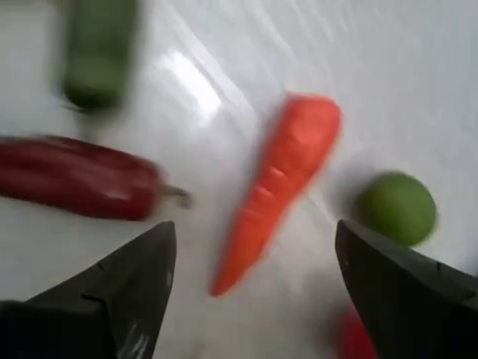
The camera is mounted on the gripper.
Measure the gap from the fingertips to the dark red toy chili pepper. Give it in mm. No need to be exact.
133 mm
Do we move right or left to line up with the small round green lime?
Right
Tool tip moves 220 mm along its heading. Still short of the long orange toy carrot afterwards? True or false?
False
What advance is still needed to bring the fingertips level with the small round green lime in mm? No need to be exact.
98 mm
